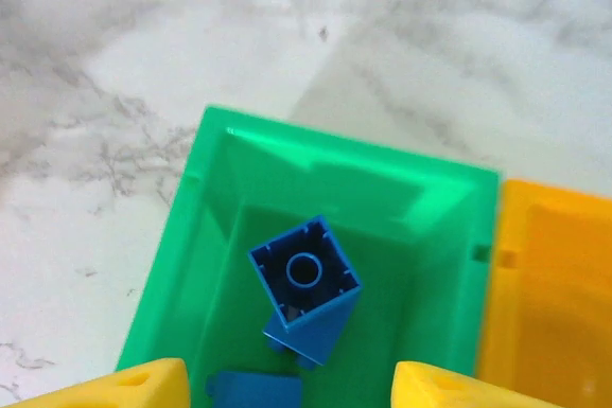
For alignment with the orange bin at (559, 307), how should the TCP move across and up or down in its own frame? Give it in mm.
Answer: It's 145 millimeters to the right and 64 millimeters down in the gripper's frame.
